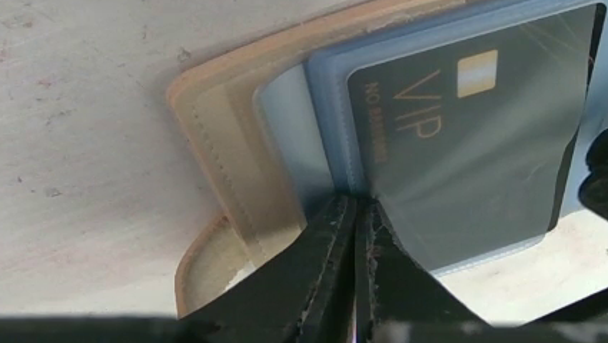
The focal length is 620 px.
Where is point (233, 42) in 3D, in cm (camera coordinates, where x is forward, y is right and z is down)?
(11.3, -1.2, -2.3)

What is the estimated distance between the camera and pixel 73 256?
144mm

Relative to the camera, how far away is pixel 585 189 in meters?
0.149

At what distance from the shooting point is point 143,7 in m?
0.103

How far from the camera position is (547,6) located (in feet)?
0.380

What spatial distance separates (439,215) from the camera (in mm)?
161

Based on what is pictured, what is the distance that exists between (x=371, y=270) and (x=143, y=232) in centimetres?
6.7

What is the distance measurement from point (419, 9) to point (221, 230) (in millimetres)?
69

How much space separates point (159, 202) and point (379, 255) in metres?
0.057

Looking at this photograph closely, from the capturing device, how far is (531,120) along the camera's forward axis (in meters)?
0.142

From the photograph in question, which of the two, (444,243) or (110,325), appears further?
(444,243)

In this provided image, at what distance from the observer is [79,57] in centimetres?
10.7

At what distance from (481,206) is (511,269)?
2.65 inches

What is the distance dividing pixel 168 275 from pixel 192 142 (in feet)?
0.162

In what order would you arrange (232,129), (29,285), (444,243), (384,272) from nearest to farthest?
(384,272)
(232,129)
(29,285)
(444,243)

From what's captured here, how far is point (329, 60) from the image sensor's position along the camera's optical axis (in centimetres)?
11.4

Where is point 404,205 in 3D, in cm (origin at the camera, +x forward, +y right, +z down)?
(15.3, 2.5, 0.8)

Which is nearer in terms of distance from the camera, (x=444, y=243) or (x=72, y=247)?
(x=72, y=247)

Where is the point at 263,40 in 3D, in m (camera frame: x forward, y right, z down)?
(0.112, -0.007, -0.024)

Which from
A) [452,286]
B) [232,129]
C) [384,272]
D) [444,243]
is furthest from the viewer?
[452,286]

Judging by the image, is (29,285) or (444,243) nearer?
(29,285)

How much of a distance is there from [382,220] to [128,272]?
0.066 metres

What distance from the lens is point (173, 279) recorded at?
0.162 meters
